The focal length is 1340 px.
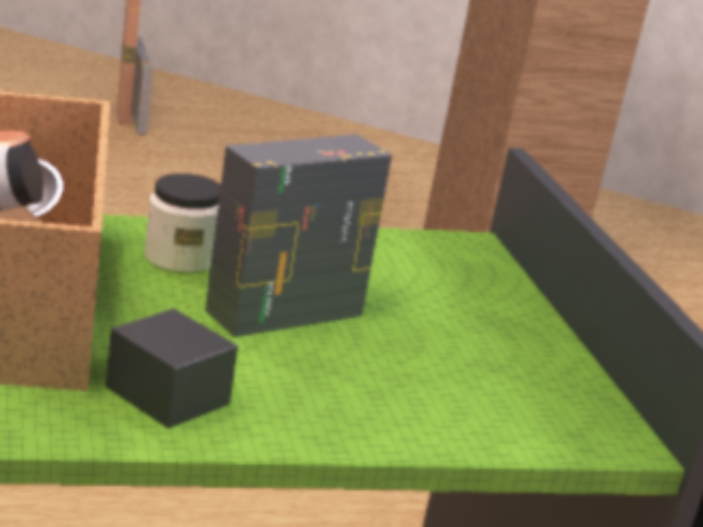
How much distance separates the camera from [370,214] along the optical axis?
1.469 m

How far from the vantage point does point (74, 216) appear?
159.7cm

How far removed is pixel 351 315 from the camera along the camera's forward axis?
151.8cm

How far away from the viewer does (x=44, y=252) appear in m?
1.212

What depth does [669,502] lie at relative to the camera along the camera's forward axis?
135.8cm

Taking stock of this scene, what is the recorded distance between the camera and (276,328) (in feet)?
4.791

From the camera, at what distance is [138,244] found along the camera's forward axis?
1.613 m

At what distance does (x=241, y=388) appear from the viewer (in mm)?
1336

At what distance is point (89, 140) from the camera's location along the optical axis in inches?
61.41

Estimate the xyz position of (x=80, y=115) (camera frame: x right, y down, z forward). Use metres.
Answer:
(-0.316, -0.174, 1.545)
